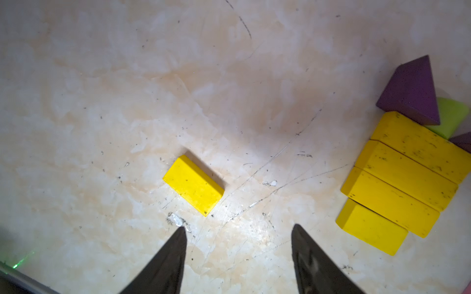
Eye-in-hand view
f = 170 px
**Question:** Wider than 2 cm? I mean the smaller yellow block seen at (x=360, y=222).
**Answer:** Yes

